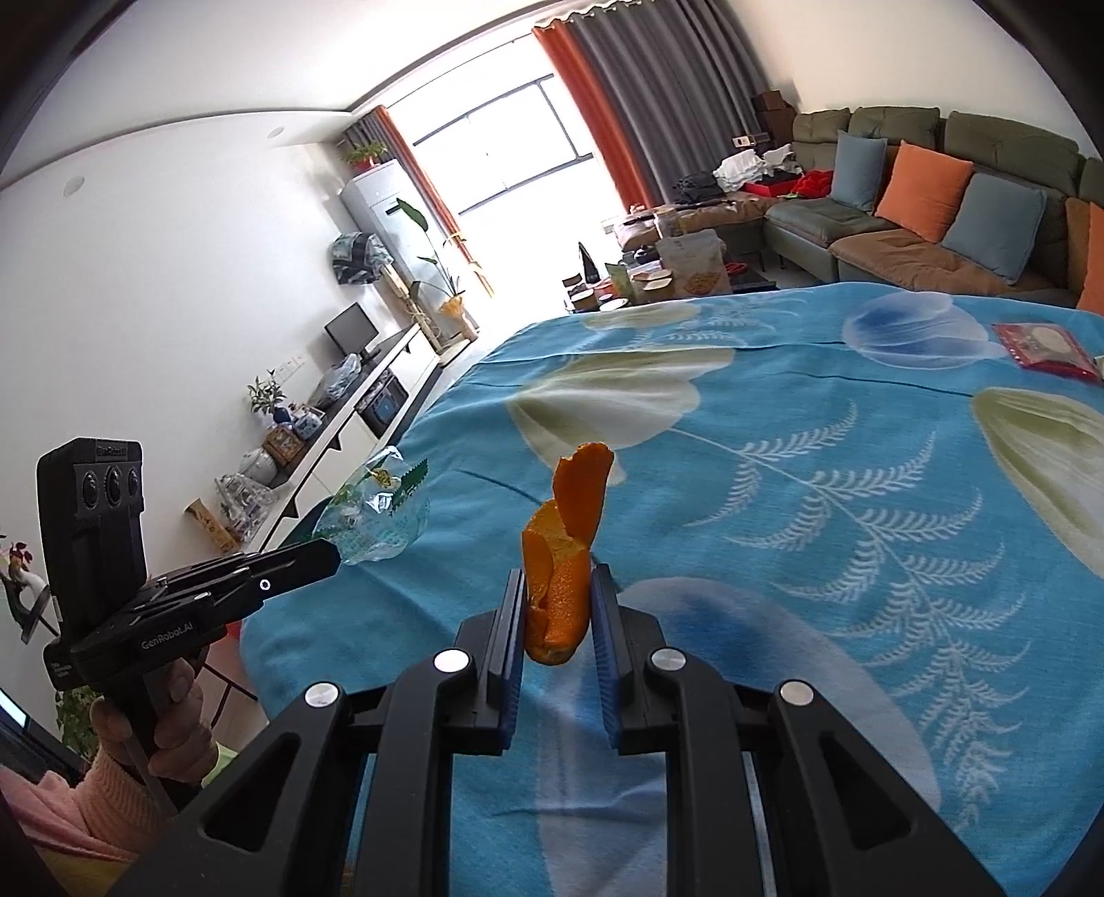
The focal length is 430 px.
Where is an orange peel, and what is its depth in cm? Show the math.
Pixel: (557, 537)
Edge pixels: (522, 546), (589, 556)
Size in the image = sqrt((589 - 522)^2 + (556 - 546)^2) = 68 px
Real size: about 2.3 cm
Distance from the camera = focal length * real size / size in the image = 430 * 2.3 / 68 = 14.5 cm
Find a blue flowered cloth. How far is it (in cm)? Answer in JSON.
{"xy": [849, 499], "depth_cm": 14.9}
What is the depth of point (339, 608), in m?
0.240
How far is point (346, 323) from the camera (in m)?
2.535
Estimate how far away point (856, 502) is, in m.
0.146
